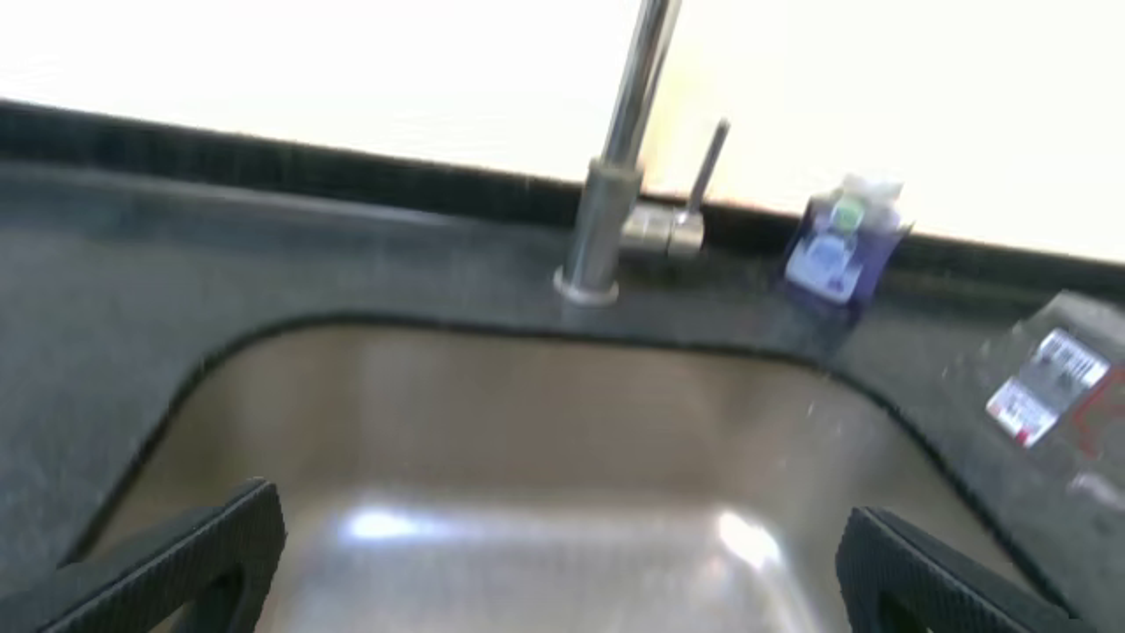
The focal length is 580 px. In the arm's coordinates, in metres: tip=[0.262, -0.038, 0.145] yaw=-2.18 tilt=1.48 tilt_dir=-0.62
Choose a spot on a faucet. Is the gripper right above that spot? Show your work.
Faucet: at (614, 176)
Going straight down, the gripper lands: below the image
Error right in the image ≈ 0.034 m
Error up in the image ≈ 0.298 m
Image right, in the arm's axes = (cos(yaw), sin(yaw)) = (cos(-2.18), sin(-2.18)) = (-0.572, -0.820)
Image up, in the arm's axes = (-sin(yaw), cos(yaw)) = (0.820, -0.572)
Move = error right · image right + error up · image up = 0.034 · (-0.572, -0.820) + 0.298 · (0.820, -0.572) = (0.225, -0.198) m
Target = tip + move = (0.262, -0.038) + (0.225, -0.198) = (0.487, -0.236) m
Length of the move = √(0.225² + (-0.198)²) = 0.300 m
Lined up (within 0.02 m)? 0.300 ≥ 0.02, so no
